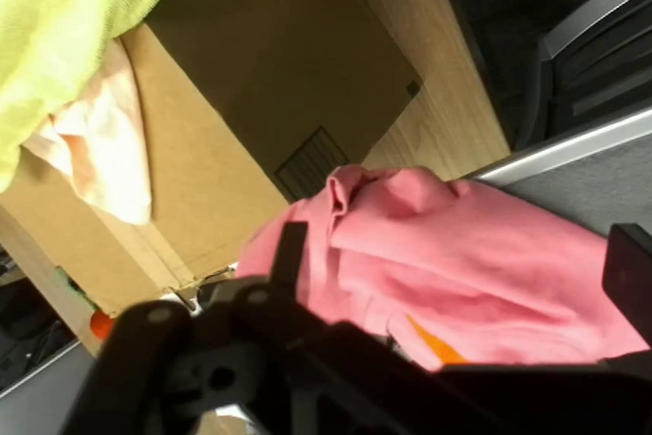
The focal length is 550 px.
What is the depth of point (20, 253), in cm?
127.4
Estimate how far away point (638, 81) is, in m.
0.57
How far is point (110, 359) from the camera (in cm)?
9.4
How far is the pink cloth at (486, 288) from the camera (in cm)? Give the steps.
Physical span ≈ 14.9 cm
Opposite edges: (298, 201), (624, 353)
Span in pixels = sqrt((624 - 298)^2 + (353 - 201)^2) = 360 px
Depth = focal length * physical span / span in pixels = 550 * 14.9 / 360 = 22.8 cm
